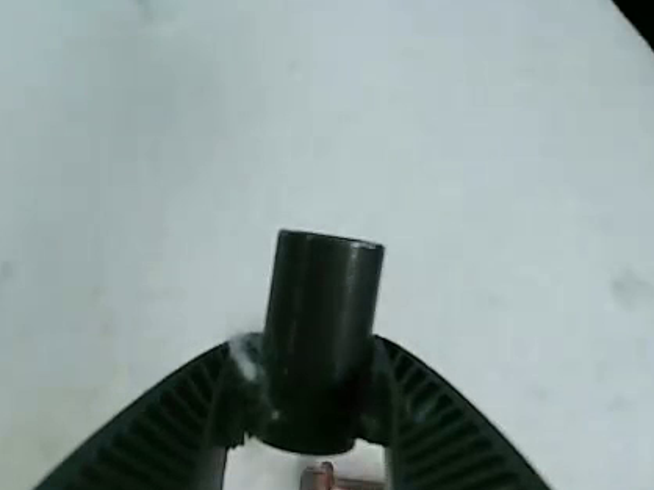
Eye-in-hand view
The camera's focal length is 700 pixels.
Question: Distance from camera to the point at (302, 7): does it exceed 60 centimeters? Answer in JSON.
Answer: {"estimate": false}

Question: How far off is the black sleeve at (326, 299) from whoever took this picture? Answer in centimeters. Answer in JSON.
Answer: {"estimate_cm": 11.7}

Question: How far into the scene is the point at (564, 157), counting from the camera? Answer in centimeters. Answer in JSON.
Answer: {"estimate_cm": 29.8}

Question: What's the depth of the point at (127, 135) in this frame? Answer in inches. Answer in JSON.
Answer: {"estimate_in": 10.9}

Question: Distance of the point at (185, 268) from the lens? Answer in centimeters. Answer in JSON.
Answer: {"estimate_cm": 26.8}

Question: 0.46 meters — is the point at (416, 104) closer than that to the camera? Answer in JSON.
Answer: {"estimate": true}

